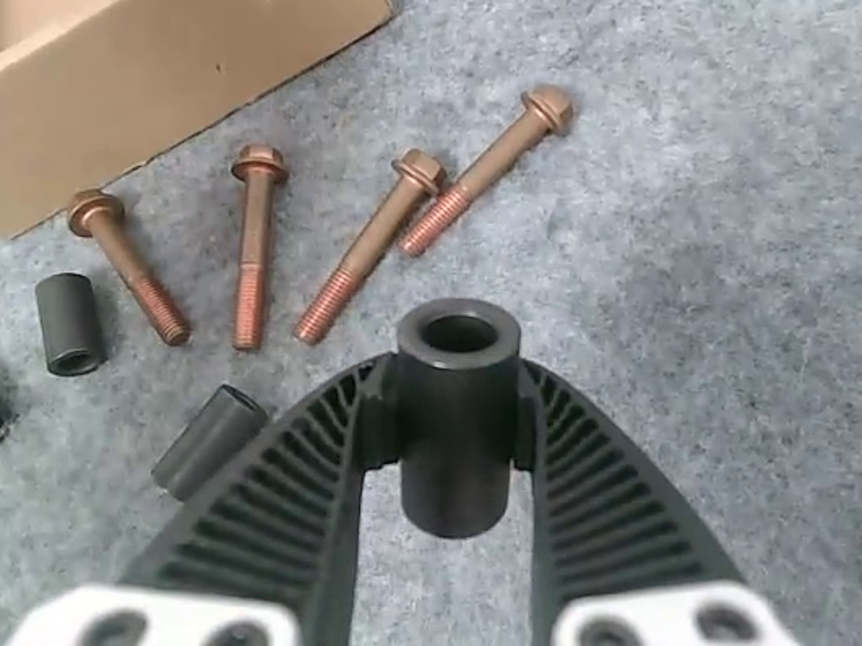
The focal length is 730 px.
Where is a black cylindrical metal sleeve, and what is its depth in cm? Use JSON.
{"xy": [455, 369], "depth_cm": 10.1}
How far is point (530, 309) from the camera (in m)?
0.236
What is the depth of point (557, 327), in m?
0.231
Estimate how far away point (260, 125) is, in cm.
29.2
